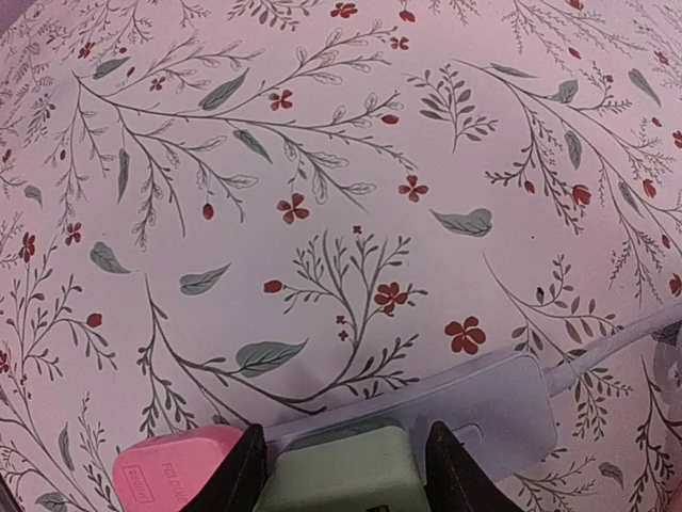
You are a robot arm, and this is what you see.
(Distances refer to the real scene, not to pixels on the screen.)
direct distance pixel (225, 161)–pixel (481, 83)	5.5 inches
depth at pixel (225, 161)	6.7 inches
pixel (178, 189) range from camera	6.7 inches
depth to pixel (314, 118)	6.8 inches
